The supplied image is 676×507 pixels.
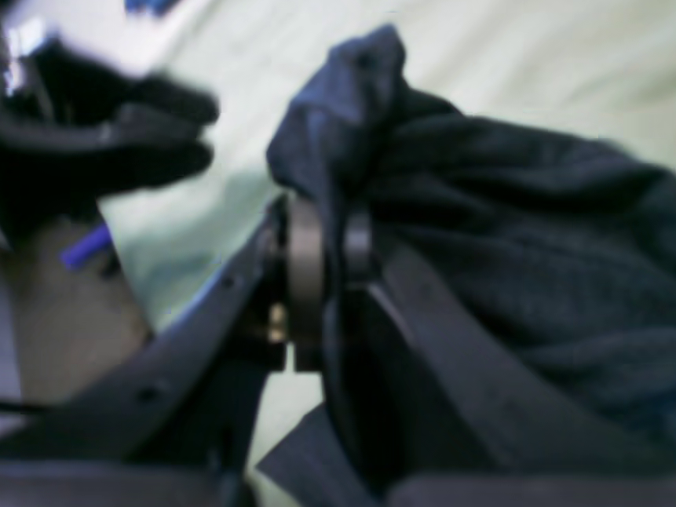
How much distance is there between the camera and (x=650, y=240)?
6.23 inches

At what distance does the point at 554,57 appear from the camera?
242 mm

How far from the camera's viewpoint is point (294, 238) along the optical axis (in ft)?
0.306

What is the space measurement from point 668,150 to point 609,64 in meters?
0.059

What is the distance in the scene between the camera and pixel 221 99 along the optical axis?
38.2 centimetres

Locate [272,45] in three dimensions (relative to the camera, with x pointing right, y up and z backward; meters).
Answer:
(-0.058, 0.185, -0.377)

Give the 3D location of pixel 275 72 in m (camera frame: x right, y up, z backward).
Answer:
(-0.053, 0.153, -0.359)

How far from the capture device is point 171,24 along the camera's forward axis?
0.494 m

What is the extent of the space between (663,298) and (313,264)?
5.16 inches

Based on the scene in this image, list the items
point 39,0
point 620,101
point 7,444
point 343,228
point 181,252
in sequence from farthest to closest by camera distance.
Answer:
point 39,0
point 181,252
point 620,101
point 343,228
point 7,444

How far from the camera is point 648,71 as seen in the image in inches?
8.43

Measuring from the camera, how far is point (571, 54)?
237 millimetres

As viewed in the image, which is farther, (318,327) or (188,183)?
(188,183)

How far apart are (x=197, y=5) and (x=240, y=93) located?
19.5 centimetres

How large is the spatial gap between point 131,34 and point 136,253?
13.99 inches

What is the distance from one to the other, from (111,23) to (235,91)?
1.191 ft

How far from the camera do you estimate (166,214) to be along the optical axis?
0.353 m

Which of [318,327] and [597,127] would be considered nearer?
[318,327]

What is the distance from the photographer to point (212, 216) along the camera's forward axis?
32.5 centimetres

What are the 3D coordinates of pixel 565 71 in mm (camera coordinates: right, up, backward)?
(123, 99, -235)

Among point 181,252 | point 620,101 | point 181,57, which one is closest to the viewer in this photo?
point 620,101

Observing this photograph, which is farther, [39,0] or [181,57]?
[39,0]

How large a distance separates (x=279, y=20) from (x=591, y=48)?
10.47 inches
